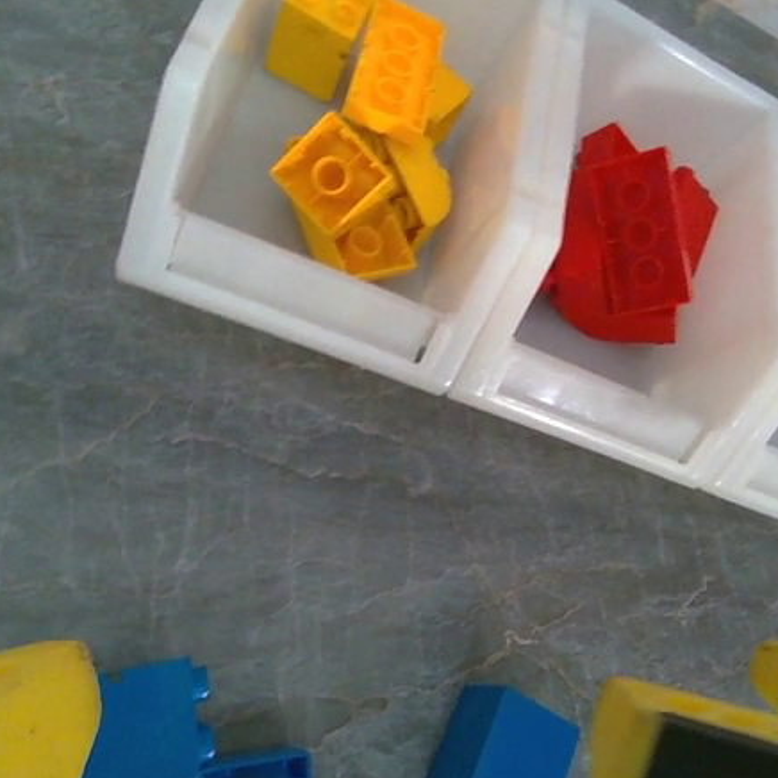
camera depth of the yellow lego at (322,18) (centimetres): 28
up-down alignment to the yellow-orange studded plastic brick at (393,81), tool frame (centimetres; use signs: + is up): 7
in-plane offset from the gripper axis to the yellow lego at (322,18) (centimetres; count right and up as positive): [-5, 9]
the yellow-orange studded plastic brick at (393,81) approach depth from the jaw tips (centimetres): 23
